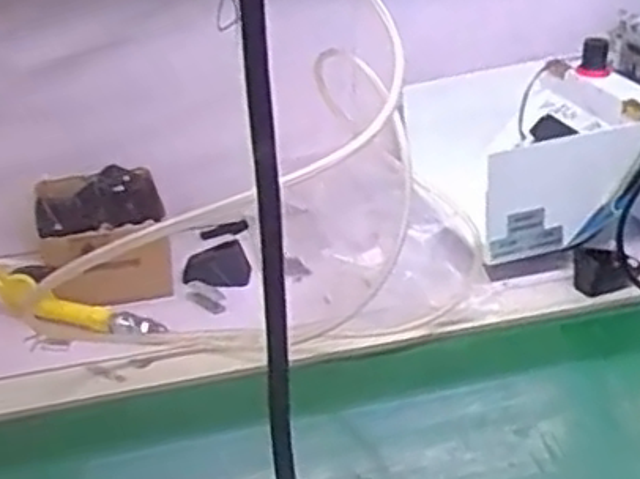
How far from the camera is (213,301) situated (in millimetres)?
906

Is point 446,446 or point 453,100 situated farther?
point 453,100

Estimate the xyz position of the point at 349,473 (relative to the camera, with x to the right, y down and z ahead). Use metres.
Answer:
(0.022, 0.178, 0.708)

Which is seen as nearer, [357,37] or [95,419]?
[95,419]

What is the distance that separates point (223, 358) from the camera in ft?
2.678

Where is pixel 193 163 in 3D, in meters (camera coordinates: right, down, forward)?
(-0.148, -0.089, 1.075)

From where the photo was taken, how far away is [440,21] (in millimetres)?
1135

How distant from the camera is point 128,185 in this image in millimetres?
935

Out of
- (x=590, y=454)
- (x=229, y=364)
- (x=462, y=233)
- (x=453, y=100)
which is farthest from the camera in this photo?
(x=453, y=100)

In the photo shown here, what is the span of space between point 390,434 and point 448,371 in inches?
3.96

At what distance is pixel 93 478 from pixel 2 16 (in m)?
0.489

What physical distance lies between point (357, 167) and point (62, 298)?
0.352 m

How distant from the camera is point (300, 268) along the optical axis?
979 mm

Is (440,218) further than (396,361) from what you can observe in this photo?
Yes

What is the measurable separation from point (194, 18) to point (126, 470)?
0.454 meters

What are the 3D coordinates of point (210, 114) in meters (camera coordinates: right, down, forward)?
(-0.122, -0.140, 1.026)

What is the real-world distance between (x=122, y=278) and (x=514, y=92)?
1.622ft

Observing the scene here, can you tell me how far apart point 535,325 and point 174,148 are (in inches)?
17.60

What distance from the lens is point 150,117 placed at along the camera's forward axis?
1024mm

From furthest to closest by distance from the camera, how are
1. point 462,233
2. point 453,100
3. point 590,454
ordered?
point 453,100 → point 462,233 → point 590,454

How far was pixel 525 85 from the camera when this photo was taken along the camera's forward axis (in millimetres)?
1064

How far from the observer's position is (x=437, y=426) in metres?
0.756

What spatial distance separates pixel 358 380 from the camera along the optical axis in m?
0.809
